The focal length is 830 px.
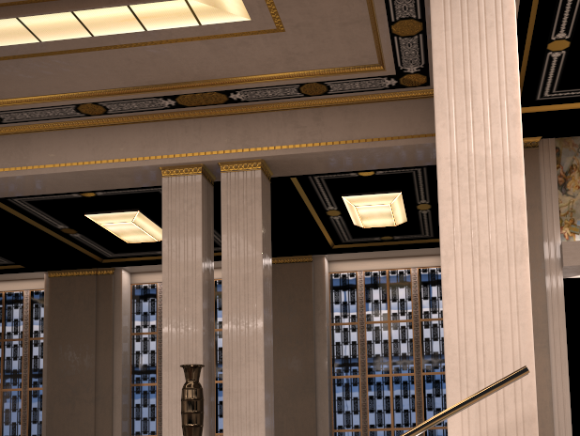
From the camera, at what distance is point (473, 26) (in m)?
7.19

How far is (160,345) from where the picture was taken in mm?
21425

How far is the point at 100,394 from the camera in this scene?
20746 mm

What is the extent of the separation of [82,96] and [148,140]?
127 cm

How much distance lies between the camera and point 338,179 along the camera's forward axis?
15677 mm

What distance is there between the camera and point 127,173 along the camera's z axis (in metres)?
14.8

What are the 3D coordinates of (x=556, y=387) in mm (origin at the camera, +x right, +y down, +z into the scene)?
(4093, 2570, 12328)

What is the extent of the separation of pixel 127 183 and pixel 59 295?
7.47 metres

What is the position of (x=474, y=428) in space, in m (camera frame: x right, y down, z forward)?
(1.44, 1.63, 6.26)

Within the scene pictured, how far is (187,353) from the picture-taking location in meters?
13.6

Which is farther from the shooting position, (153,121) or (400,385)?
(400,385)

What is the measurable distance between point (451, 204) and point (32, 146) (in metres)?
10.1

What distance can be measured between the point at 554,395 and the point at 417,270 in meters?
8.51

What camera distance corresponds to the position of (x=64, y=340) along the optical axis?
2128cm

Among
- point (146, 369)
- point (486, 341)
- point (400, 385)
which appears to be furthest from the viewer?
point (146, 369)

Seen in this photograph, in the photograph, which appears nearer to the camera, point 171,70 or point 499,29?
point 499,29

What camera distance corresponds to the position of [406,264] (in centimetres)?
2073

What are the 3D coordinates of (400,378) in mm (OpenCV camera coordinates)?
(2716, 3911, 20003)

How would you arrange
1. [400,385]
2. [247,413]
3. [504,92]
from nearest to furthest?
[504,92]
[247,413]
[400,385]

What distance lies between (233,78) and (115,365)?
33.0 feet

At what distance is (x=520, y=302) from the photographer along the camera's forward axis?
255 inches

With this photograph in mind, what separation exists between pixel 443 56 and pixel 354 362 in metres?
14.0

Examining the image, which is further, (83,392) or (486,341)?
(83,392)
